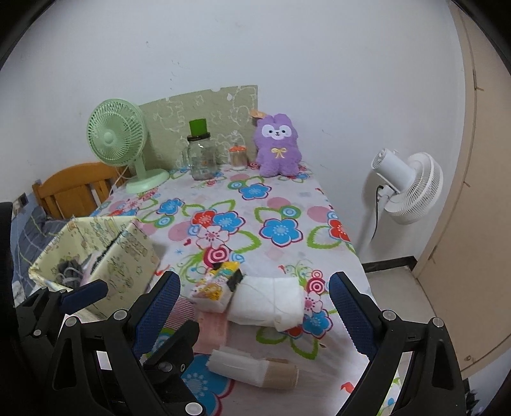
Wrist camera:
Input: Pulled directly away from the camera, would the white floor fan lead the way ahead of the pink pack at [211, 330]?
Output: yes
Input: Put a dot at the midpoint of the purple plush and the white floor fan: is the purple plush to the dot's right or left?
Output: left
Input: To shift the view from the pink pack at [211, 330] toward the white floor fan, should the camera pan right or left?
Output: right
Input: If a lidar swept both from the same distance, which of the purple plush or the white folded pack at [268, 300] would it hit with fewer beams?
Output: the white folded pack
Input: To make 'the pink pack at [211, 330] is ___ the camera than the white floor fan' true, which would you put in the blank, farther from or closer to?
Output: closer to
